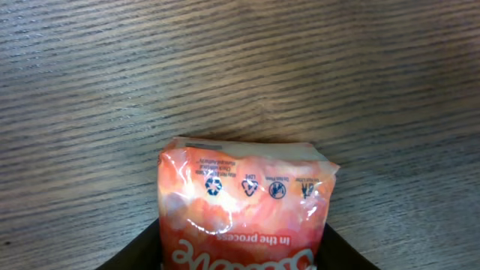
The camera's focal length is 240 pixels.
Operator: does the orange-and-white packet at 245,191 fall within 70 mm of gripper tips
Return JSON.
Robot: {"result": true}
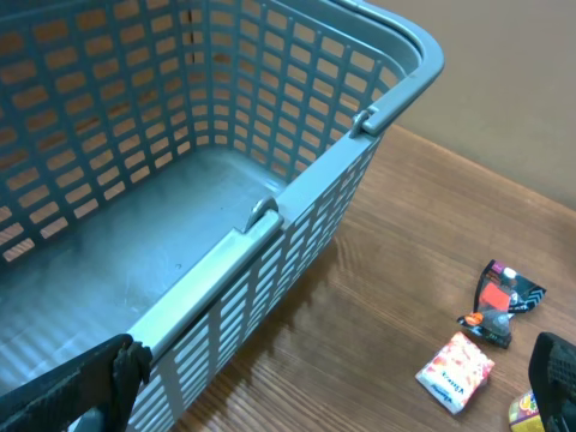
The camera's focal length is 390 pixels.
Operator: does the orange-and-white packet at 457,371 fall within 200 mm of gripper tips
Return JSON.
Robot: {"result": false}
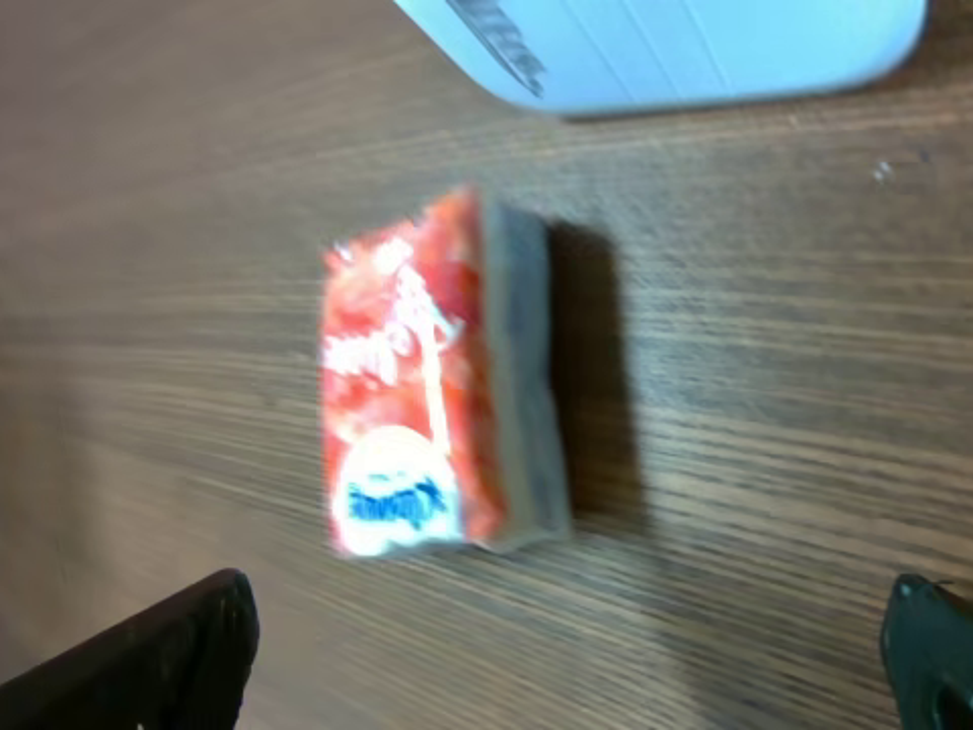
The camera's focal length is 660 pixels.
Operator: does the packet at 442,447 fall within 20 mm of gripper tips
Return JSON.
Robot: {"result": false}
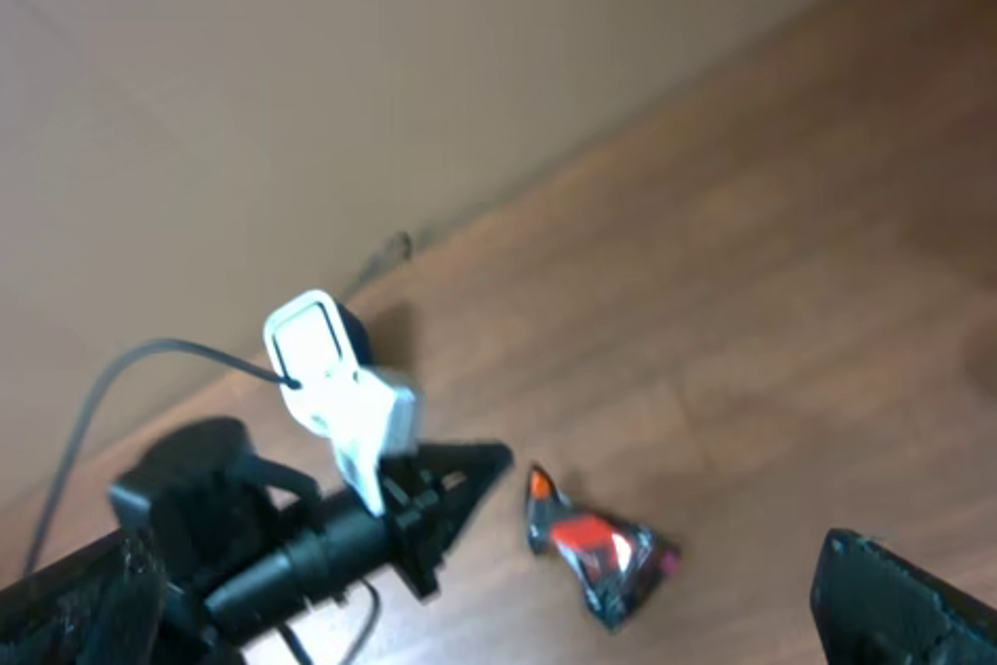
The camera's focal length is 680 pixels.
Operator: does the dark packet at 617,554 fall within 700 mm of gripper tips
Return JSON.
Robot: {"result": true}
